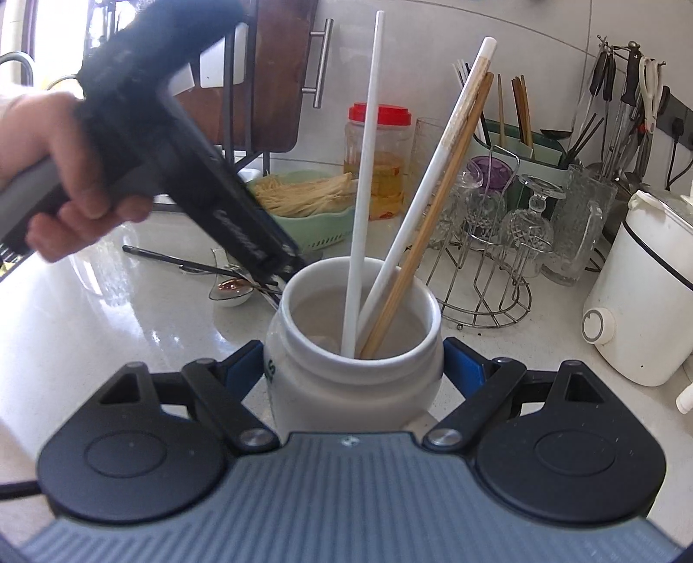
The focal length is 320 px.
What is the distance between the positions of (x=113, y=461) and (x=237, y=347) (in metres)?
0.227

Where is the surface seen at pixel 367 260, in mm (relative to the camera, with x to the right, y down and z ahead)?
(7, -2, 140)

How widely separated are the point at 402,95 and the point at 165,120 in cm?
44.8

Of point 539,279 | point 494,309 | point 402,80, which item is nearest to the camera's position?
point 494,309

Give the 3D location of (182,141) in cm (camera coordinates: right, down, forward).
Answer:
(-6.8, -5.0, 10.9)

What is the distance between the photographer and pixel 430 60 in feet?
1.386

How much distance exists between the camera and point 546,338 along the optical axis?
0.292 meters

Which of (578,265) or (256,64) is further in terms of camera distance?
(256,64)

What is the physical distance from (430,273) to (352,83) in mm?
334

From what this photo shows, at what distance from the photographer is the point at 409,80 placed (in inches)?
17.58

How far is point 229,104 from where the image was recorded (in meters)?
0.348

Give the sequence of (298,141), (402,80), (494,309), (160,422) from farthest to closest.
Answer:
1. (298,141)
2. (402,80)
3. (494,309)
4. (160,422)

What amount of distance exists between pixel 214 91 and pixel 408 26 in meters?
0.327

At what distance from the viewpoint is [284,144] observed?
454mm

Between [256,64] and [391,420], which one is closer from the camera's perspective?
[391,420]

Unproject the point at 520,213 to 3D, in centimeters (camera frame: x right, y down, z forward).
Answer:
(19.9, -6.1, 33.3)

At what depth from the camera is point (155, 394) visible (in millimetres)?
66

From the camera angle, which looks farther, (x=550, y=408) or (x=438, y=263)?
(x=438, y=263)

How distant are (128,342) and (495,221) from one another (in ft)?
1.351

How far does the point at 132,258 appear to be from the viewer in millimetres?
340

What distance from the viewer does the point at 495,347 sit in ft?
0.919

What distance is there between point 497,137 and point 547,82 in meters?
0.163

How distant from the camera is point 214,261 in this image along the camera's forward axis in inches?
13.87
